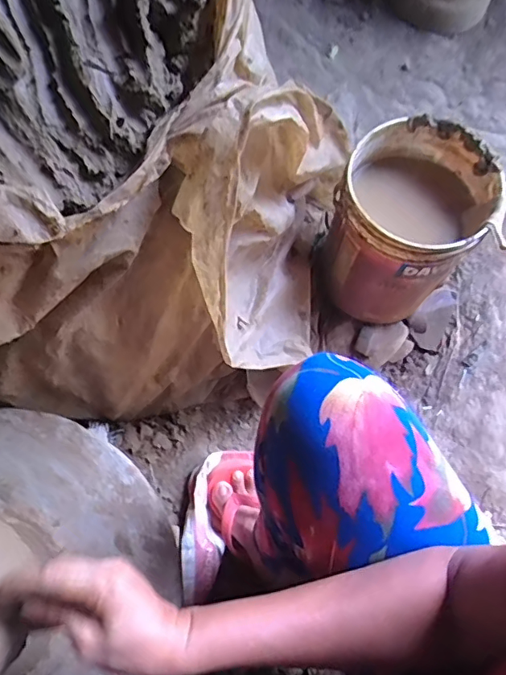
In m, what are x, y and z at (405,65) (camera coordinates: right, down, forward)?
(0.259, -0.455, 0.921)

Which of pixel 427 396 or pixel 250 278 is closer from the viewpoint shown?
pixel 250 278

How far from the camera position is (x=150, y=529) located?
0.470m

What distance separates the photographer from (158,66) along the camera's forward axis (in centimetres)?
38.7

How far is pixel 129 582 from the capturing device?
31.7 centimetres

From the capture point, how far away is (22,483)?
1.579ft

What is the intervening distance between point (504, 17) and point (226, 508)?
0.977m

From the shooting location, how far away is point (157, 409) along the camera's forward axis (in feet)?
2.271

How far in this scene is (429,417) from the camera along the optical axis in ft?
2.531

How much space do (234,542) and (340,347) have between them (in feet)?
1.009

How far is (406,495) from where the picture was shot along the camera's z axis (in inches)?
13.66

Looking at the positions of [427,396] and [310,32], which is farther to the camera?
[310,32]

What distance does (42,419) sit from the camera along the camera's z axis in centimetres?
51.0

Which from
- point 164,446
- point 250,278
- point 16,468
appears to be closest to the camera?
point 16,468

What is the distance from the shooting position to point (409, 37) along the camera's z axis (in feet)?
3.081

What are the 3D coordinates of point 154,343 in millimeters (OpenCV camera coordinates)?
(-107, 10, 553)

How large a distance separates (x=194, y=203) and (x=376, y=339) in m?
0.419

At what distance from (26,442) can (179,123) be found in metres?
0.333

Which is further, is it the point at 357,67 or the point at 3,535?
the point at 357,67

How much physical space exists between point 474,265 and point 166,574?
25.28 inches

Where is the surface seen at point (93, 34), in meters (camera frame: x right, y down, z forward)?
(-0.115, -0.215, 0.388)

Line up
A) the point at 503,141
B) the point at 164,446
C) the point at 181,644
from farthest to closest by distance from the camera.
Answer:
the point at 503,141, the point at 164,446, the point at 181,644

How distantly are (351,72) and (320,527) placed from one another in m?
0.802
